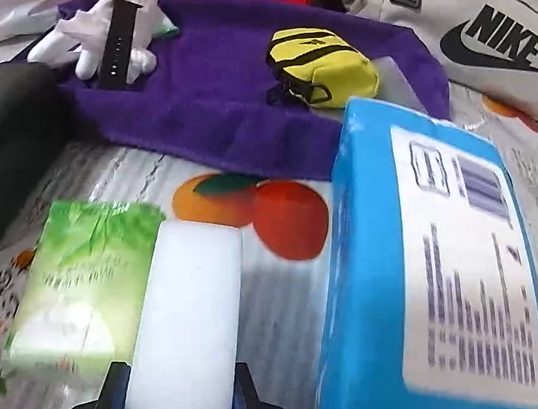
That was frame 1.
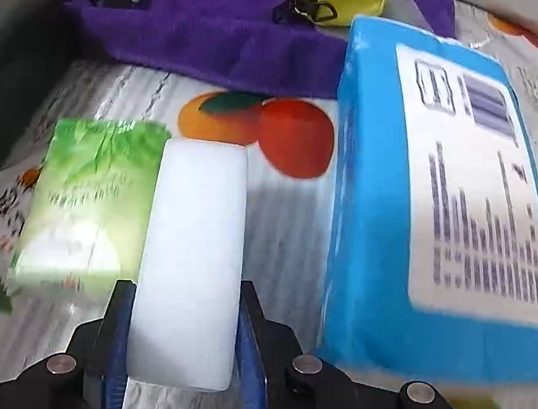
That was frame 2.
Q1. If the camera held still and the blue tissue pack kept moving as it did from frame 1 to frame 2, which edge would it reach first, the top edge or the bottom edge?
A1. the top edge

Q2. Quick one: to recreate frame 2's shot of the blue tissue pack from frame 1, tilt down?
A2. yes

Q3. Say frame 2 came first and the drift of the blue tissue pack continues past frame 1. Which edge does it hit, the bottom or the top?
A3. the bottom

